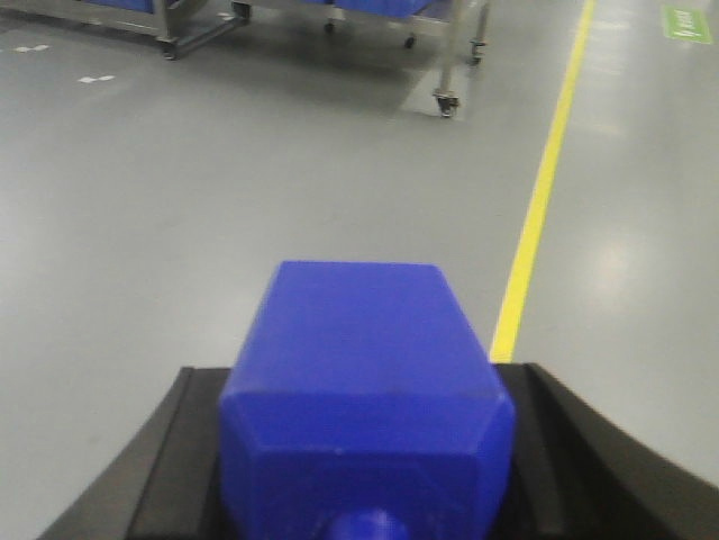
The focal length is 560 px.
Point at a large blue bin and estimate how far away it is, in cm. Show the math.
Position in the image: (367, 410)
Edges: (220, 401), (510, 401)
Apparent size = 510 - 220 = 290 px
Physical size: about 4.2 cm
Distance from the camera = focal length * physical size / apparent size = 560 * 4.2 / 290 = 8.1 cm
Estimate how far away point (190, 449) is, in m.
0.085
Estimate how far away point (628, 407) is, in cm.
135.5
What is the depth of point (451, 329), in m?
0.101
